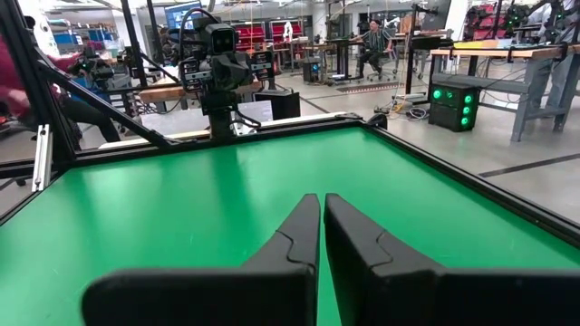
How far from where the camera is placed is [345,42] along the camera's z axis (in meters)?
5.200

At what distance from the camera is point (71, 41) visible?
156.44 inches

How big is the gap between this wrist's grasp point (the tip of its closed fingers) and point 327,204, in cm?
1.3

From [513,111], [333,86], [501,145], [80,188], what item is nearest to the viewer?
[80,188]

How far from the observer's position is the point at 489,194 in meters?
0.424

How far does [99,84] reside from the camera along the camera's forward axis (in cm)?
204.6

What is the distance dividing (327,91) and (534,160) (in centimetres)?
330.2

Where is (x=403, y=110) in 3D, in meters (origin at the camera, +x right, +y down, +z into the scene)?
(1.516, -0.695, 3.893)

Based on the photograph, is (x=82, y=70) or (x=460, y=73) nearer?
(x=82, y=70)

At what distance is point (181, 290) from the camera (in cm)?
3.5

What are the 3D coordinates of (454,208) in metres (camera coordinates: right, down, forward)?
(0.226, 0.062, 0.401)

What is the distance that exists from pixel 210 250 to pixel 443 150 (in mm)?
2836

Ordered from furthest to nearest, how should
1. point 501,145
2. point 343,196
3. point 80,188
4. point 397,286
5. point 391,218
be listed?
point 501,145 > point 80,188 > point 343,196 > point 391,218 > point 397,286

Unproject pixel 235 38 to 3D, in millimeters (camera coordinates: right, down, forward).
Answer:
(-101, -235, 552)

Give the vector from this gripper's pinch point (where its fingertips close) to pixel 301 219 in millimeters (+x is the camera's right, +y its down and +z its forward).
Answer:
(-7, -3, -27)

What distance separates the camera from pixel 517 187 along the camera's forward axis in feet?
6.624

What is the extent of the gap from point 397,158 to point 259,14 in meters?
5.089

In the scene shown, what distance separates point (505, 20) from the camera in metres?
3.225

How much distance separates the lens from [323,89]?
527.7cm

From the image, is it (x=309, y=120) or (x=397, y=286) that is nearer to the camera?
(x=397, y=286)

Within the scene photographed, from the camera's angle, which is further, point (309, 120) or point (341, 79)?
point (341, 79)

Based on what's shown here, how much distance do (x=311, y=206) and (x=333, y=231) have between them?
0.011 meters

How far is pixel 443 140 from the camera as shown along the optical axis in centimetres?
295.1

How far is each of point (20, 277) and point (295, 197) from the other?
35.1 cm

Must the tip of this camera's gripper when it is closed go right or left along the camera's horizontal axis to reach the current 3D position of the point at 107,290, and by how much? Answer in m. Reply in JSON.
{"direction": "left", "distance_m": 0.032}

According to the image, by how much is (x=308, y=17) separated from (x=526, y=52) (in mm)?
3591

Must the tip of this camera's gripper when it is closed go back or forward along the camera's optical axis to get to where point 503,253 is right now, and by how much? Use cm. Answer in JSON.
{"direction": "forward", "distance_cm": 20.5}
